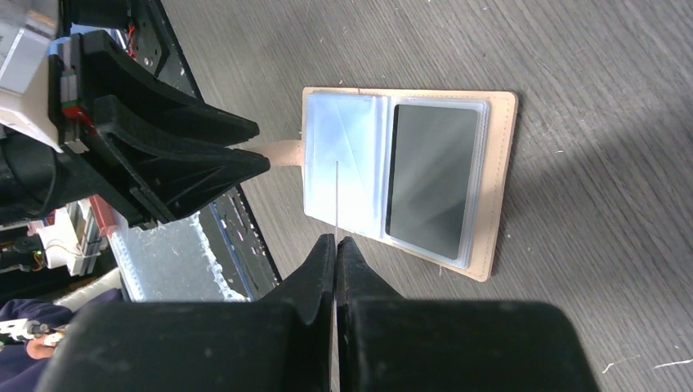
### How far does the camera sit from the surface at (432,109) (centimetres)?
20.0 cm.

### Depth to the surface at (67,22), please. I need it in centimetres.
I'd estimate 39.7 cm.

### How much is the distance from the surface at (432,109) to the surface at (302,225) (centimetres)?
I get 16.0 cm.

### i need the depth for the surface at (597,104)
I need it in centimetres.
It's about 15.4 cm away.

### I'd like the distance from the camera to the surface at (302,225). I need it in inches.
It's about 12.3 in away.

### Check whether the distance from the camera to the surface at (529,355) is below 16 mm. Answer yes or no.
no

